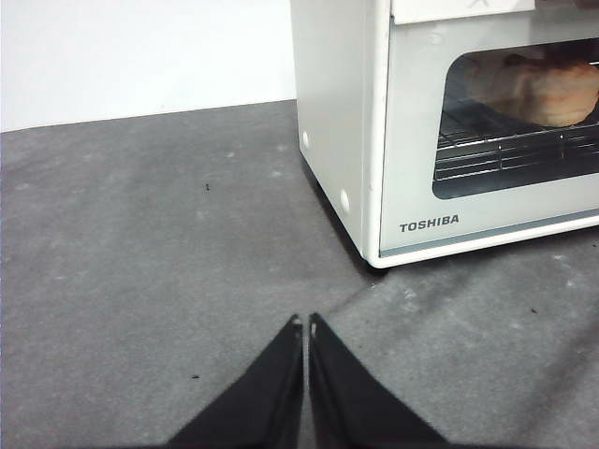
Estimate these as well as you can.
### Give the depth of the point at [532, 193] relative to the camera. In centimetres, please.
approx. 28.3 centimetres

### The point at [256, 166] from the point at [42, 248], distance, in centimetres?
approx. 22.9 centimetres

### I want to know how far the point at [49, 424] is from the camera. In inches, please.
approx. 9.0 inches

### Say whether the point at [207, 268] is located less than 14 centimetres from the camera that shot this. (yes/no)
no

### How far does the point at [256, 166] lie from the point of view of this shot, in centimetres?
approx. 49.3 centimetres

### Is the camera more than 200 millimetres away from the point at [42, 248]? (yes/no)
yes

